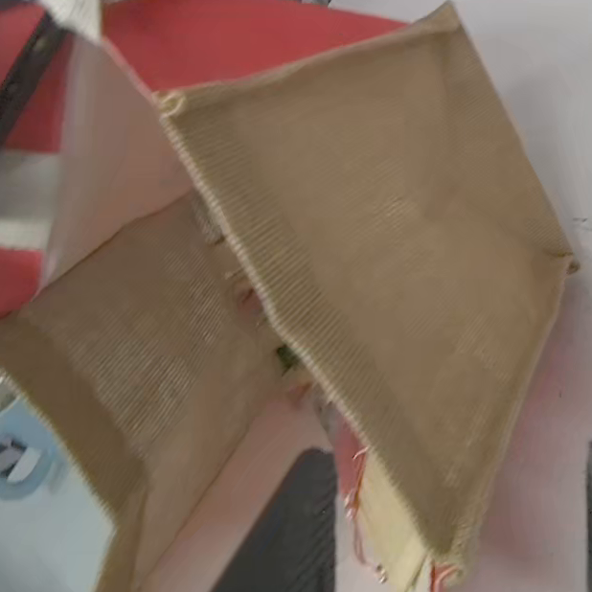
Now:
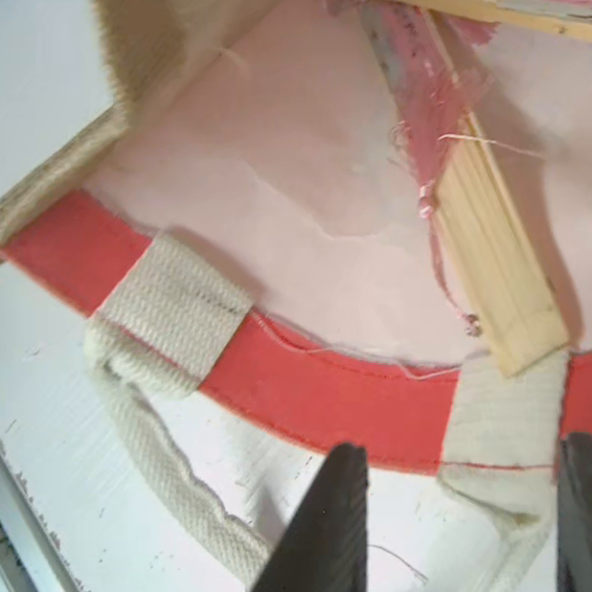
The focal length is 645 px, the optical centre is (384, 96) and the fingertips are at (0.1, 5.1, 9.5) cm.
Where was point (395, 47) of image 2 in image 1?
[330, 411]
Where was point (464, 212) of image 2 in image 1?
[374, 504]
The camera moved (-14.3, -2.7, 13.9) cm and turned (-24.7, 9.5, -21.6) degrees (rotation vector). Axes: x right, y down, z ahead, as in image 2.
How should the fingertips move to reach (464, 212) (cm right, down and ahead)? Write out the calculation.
Match in image 1: (374, 504)
Lens distortion: small
Without the rotation = (374, 504) rotated by (24.7, -9.5, 21.6) degrees = (191, 148)
Shift in x = 191 - 464 = -273 px
Pixels from centre = 191 - 384 = -193 px
Depth = (focal length × move right - pixels from centre × move ahead) / shift = (645 × (-14.3) - (-193) × 13.9) / (-273) = (-9223.5 - (-2682.7)) / (-273) = -6540.8 / (-273) = 24.0 cm
Right of the camera ≈ 3.0 cm
Down from the camera ≈ 4.0 cm
From the fingertips = (right, down, depth) - fingertips = (3.0, 4.0, 24.0) - (0.1, 5.1, 9.5) = (2.9, -1.1, 14.5) cm
Between the fingers? no
